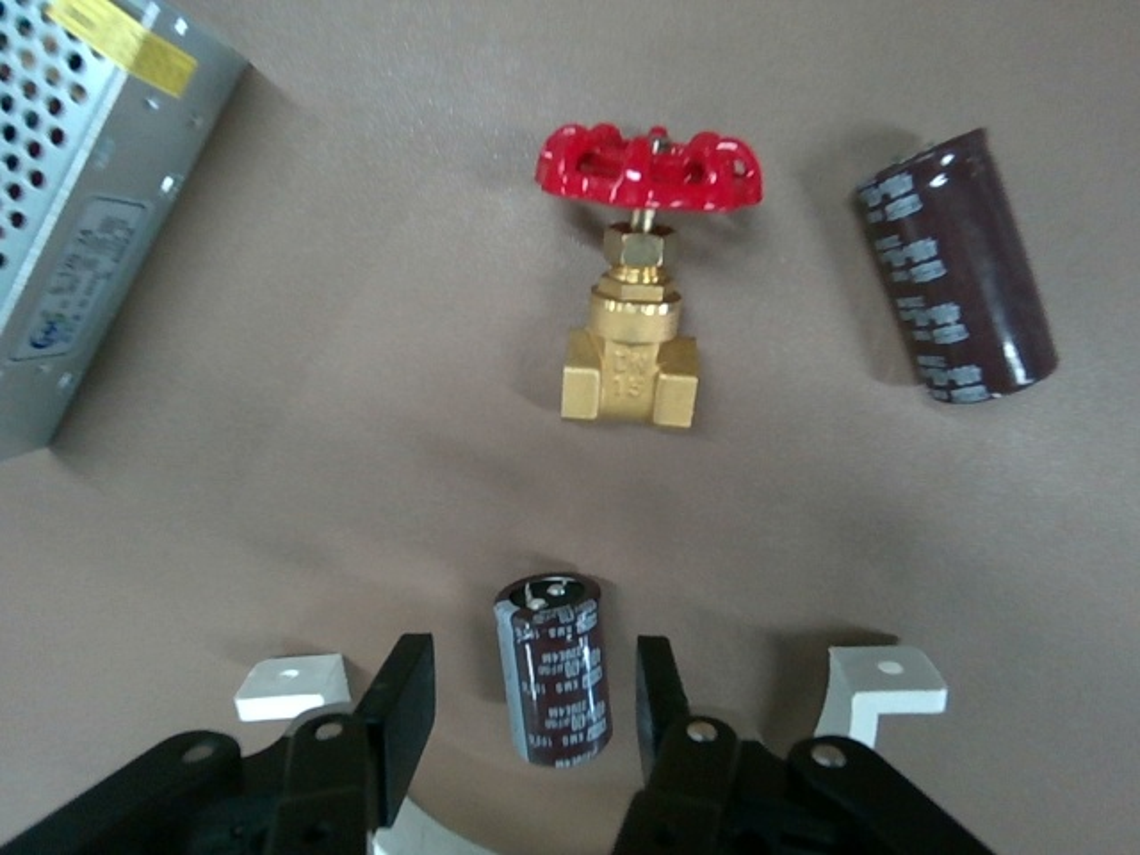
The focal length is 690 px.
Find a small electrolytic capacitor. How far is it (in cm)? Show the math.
Position in the image: (554, 668)
Edge pixels: (544, 574), (562, 766)
Span in the image = sqrt((562 - 544)**2 + (766 - 574)**2) = 193 px
Physical span ~ 5.3 cm
Distance from the camera = focal length * physical span / span in the image = 690 * 5.3 / 193 = 18.9 cm
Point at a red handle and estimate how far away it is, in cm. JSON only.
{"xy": [615, 173], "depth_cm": 14.6}
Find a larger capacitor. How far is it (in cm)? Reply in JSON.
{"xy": [953, 266], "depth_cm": 16.4}
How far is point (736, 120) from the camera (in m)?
0.182
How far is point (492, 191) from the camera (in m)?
0.187
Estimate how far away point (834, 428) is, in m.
0.197
